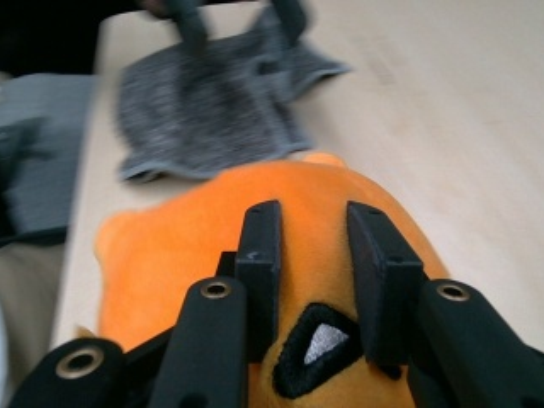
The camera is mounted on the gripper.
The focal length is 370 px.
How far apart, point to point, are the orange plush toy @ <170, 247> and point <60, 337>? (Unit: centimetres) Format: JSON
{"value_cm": 13.9}
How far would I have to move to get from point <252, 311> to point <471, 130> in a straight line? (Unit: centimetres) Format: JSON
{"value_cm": 29.0}
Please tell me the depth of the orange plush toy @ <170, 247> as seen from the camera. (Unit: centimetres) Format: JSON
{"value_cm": 9.8}
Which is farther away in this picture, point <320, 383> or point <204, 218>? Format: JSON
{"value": "point <204, 218>"}
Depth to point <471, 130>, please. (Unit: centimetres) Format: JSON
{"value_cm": 29.7}
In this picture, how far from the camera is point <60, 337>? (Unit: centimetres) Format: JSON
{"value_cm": 19.3}
